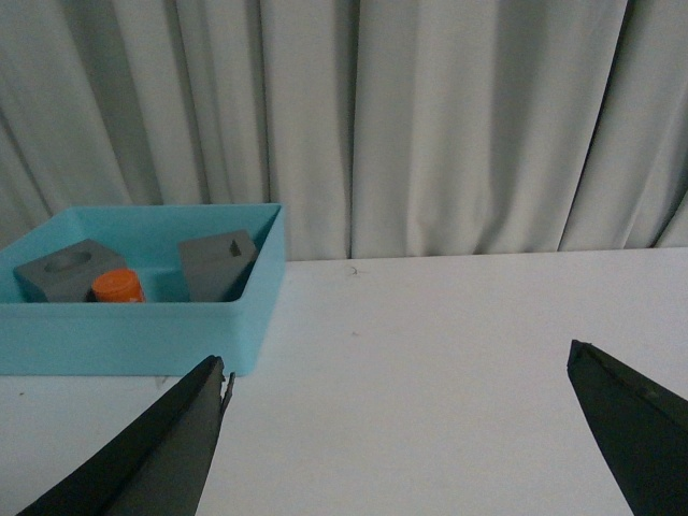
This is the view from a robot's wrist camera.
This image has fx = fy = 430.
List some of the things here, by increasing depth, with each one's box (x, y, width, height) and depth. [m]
- orange cylinder: [91, 269, 54, 33], 0.473 m
- gray block: [14, 239, 113, 63], 0.481 m
- gray block: [177, 230, 81, 72], 0.491 m
- gray curtain: [0, 0, 688, 259], 0.537 m

